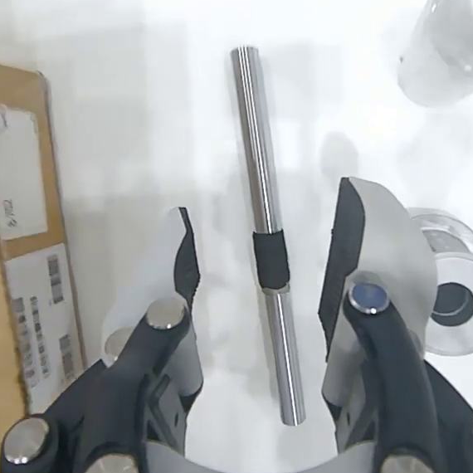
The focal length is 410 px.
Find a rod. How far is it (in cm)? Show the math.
Position in the image: (253, 129)
Endpoints: (245, 45), (292, 425)
Size in pixels = √((292 - 245)² + (425 - 45)²) = 383 px
Physical size ≈ 22.3 cm
Distance from the camera = focal length · physical size / size in pixels = 410 · 22.3 / 383 = 23.9 cm
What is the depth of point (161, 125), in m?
0.248
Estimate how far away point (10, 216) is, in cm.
21.6
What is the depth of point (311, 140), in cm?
23.0
